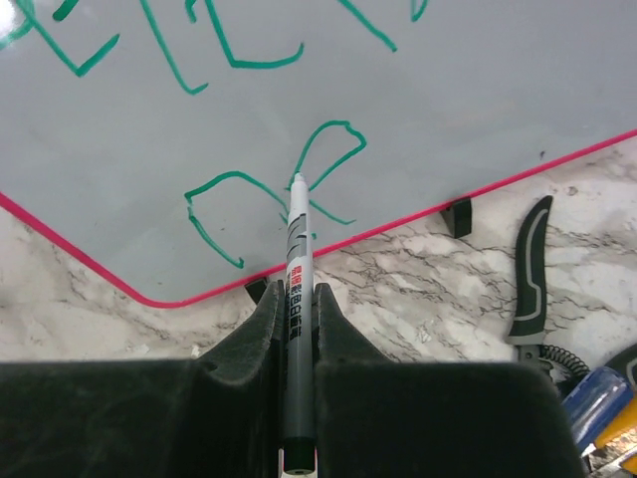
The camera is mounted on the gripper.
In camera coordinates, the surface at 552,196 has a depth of 26 cm.
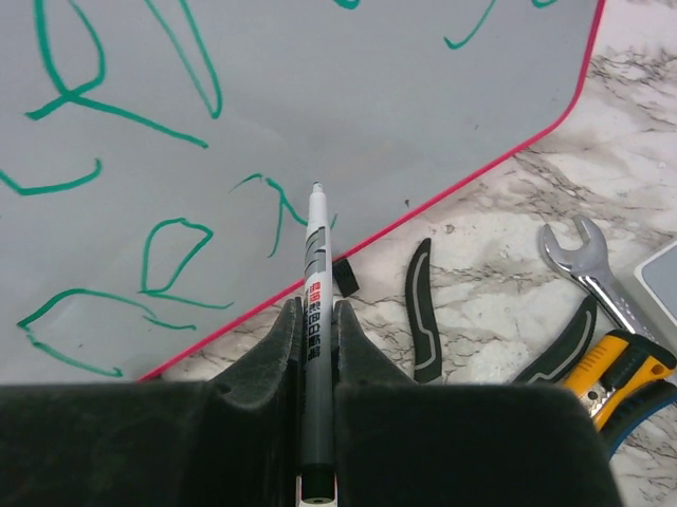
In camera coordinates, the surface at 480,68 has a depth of 22 cm.
